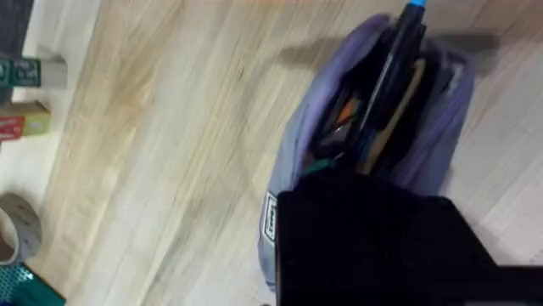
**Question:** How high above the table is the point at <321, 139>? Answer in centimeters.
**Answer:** roughly 11.0 centimetres

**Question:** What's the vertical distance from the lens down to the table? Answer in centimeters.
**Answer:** roughly 27.5 centimetres

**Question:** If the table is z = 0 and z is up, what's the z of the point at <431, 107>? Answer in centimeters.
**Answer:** roughly 7.7 centimetres

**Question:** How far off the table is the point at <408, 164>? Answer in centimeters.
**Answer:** roughly 10.3 centimetres

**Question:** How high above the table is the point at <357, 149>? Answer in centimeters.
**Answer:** roughly 10.2 centimetres

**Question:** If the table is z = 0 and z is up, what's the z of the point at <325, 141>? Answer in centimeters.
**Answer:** roughly 10.7 centimetres

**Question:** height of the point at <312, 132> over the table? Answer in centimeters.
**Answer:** roughly 11.9 centimetres

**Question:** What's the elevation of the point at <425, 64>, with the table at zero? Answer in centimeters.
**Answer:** roughly 6.6 centimetres

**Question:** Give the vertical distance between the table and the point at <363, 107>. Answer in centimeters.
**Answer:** roughly 10.5 centimetres

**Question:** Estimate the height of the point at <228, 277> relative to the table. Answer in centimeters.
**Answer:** roughly 0.0 centimetres

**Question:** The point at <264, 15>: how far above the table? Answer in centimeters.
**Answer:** roughly 0.0 centimetres

